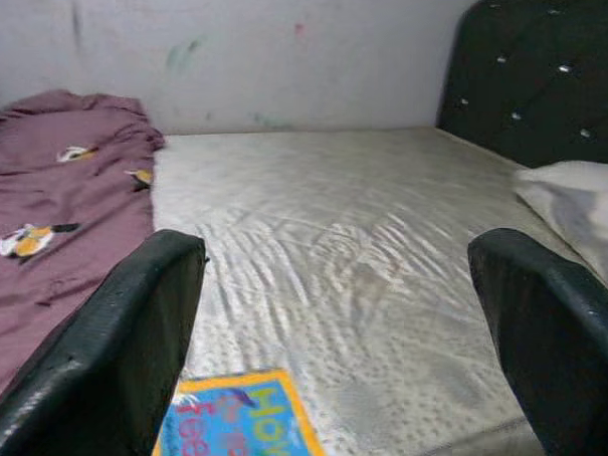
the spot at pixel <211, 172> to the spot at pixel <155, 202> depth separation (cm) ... 19.1
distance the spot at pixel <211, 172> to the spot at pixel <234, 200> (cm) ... 19.5
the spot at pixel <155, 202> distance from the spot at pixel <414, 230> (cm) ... 61.2
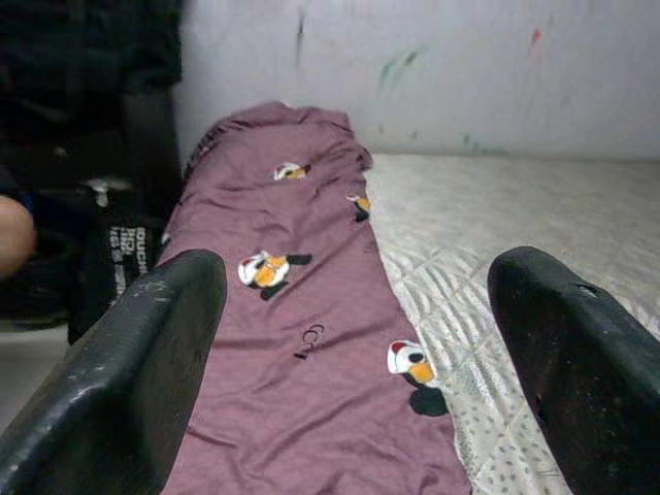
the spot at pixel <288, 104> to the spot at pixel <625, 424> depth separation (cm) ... 123.3
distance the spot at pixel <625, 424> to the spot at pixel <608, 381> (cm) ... 0.6
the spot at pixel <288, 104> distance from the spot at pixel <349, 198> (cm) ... 49.8
